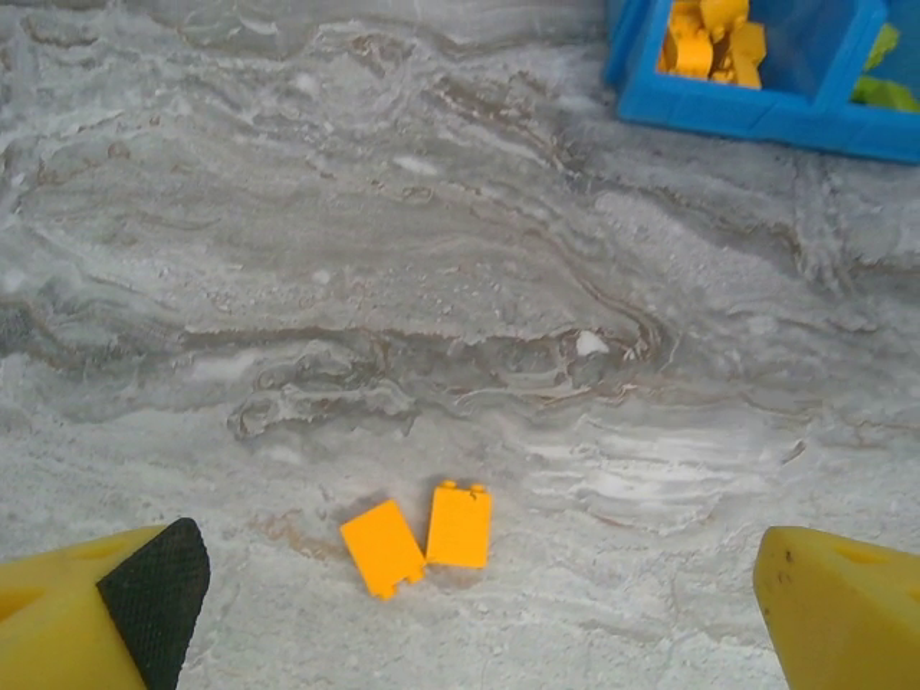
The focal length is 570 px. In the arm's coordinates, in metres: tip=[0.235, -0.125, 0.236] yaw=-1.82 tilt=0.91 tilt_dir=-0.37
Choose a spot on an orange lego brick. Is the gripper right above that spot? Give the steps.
Orange lego brick: at (378, 538)
Spot straight below the gripper: (406, 601)
Gap right in the image ≈ -0.017 m
Gap up in the image ≈ 0.029 m
Image right, in the arm's axes = (cos(yaw), sin(yaw)) = (cos(-1.82), sin(-1.82)) = (-0.247, -0.969)
Image up, in the arm's axes = (-sin(yaw), cos(yaw)) = (0.969, -0.247)
Move = gap right · image right + gap up · image up = -0.017 · (-0.247, -0.969) + 0.029 · (0.969, -0.247) = (0.032, 0.009) m
Target = tip + move = (0.235, -0.125) + (0.032, 0.009) = (0.267, -0.116) m
Length of the move = √(0.032² + 0.009²) = 0.033 m
Lined up (within 0.02 m)? 0.033 ≥ 0.02, so no
